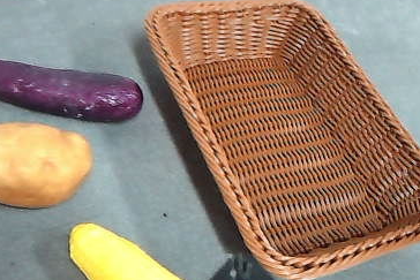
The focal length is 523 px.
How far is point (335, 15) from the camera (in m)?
0.676
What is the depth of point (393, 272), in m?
0.458
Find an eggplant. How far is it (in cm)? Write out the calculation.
Position in the image: (49, 90)
Edges: (31, 109), (39, 65)
Apparent span = sqrt((39 - 31)^2 + (109 - 65)^2) = 45 px
Actual span: about 3.8 cm
Depth = focal length * actual span / apparent span = 523 * 3.8 / 45 = 44.2 cm
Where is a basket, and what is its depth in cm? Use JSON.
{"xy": [292, 143], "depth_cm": 51.0}
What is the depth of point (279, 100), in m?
0.543
